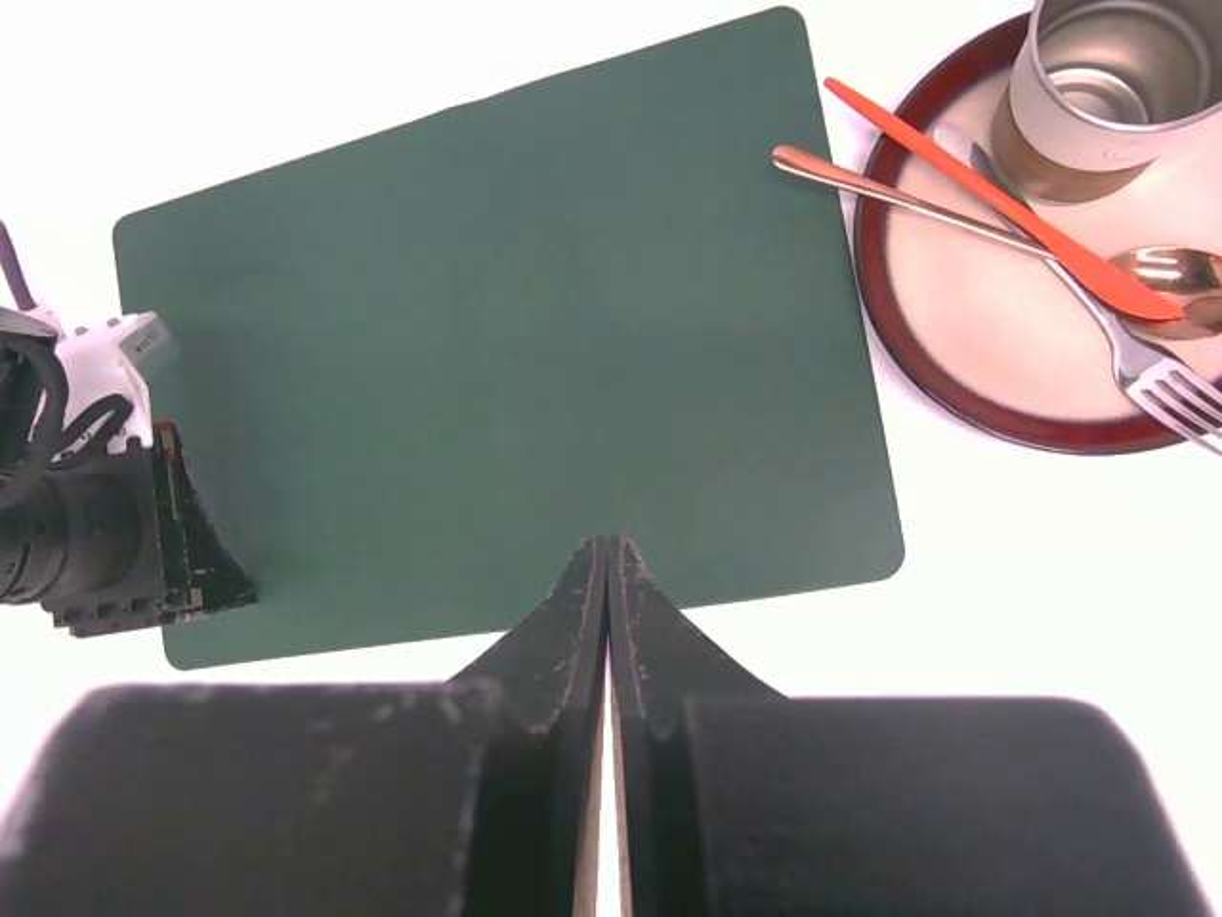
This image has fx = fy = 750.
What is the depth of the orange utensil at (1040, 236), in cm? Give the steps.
True span ≈ 17.2 cm
Edge pixels: (844, 102), (1166, 322)
Span in pixels = √((1166 - 844)² + (322 - 102)²) = 390 px
Distance from the camera = focal length · true span / span in pixels = 750 · 17.2 / 390 = 33.1 cm
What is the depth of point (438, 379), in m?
0.419
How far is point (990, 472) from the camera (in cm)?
35.0
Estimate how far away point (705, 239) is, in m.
0.383
